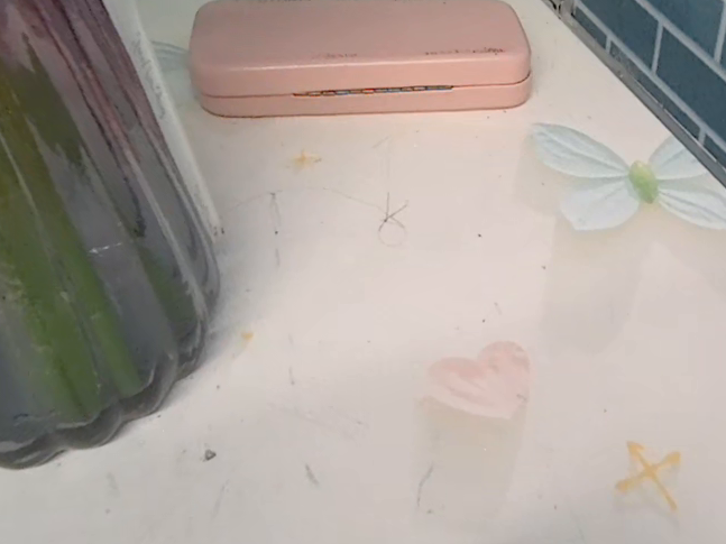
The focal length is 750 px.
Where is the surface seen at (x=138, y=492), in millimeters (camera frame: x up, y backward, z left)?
(-61, -266, 61)

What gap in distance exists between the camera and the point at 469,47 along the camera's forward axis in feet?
1.306

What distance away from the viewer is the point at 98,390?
26.2 cm

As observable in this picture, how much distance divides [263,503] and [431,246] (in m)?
0.123

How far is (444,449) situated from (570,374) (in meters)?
0.056

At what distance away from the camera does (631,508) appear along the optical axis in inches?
9.48

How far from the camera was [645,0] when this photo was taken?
0.481 meters

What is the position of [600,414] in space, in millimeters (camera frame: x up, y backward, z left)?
(-49, -267, -87)

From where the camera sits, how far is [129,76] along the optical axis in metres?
0.237

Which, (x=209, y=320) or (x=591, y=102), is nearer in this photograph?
(x=209, y=320)

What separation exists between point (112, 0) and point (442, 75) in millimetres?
200

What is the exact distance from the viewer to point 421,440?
268mm

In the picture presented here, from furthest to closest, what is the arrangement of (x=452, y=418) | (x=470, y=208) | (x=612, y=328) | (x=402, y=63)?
(x=402, y=63)
(x=470, y=208)
(x=612, y=328)
(x=452, y=418)

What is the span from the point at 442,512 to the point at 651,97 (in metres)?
0.361

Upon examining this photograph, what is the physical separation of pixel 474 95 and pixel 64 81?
0.232 m

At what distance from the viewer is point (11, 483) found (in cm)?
27.5

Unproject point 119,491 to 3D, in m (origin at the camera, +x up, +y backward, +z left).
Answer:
(-0.061, -0.267, 0.067)

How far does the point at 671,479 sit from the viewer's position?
0.805 ft

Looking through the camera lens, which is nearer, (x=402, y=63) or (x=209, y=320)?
(x=209, y=320)

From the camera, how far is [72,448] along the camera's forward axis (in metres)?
0.274

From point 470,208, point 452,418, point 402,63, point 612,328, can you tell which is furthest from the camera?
point 402,63

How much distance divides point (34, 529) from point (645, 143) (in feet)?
0.976
